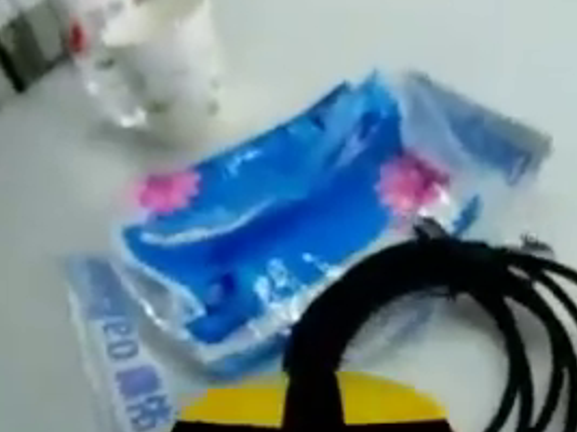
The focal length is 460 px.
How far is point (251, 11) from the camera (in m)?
0.43
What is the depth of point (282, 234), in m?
0.18
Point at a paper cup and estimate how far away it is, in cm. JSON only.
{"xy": [163, 42], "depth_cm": 22.5}
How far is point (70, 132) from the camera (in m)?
0.34
